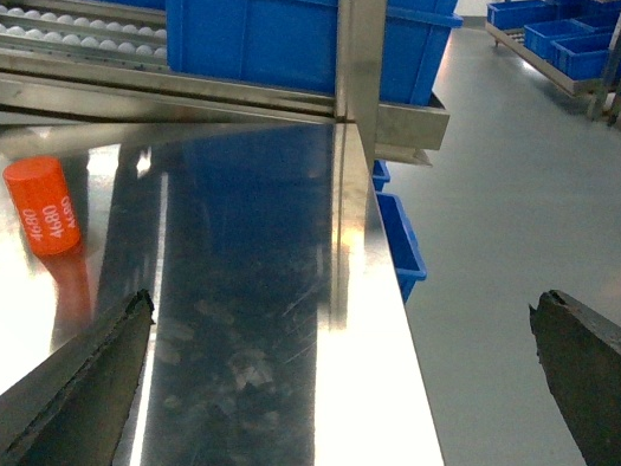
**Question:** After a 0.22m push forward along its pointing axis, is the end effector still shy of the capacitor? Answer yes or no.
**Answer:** Yes.

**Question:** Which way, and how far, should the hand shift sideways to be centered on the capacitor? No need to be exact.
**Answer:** I'd say 0.24m left.

